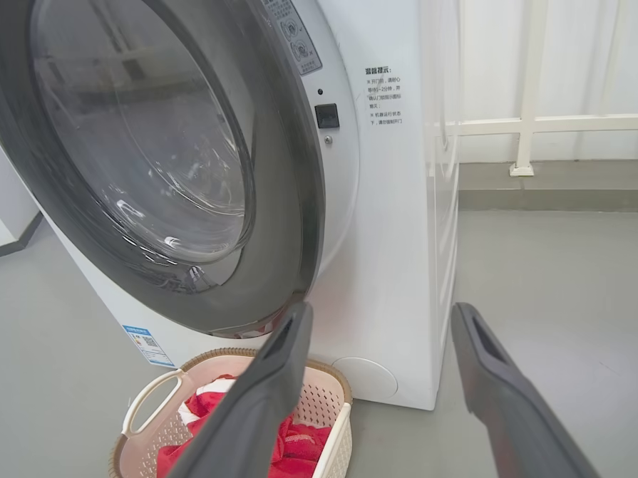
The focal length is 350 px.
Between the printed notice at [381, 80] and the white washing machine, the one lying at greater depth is the white washing machine.
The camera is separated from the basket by 546 mm.
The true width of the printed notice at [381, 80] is 32 mm.
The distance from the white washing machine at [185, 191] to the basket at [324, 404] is 377 mm.
